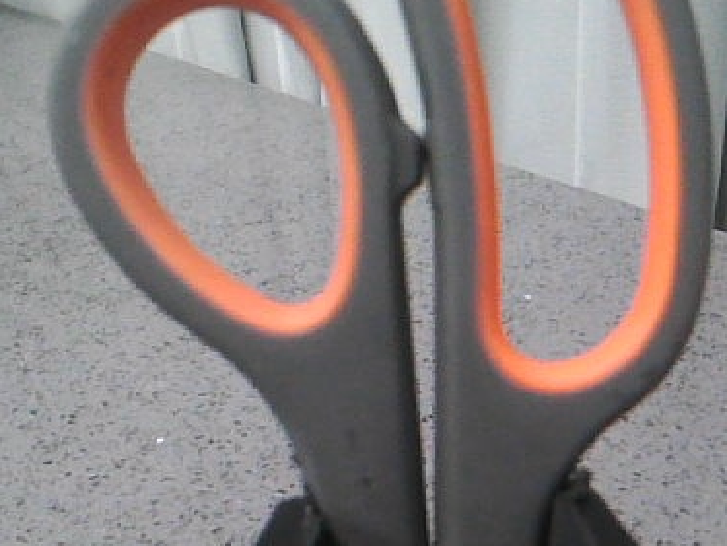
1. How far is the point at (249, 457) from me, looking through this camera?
Somewhere near 31.6cm.
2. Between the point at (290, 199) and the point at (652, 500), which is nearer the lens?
The point at (652, 500) is the nearer one.
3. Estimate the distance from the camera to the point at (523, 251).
42.9cm or so.
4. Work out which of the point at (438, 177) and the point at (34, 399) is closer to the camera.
That's the point at (438, 177).
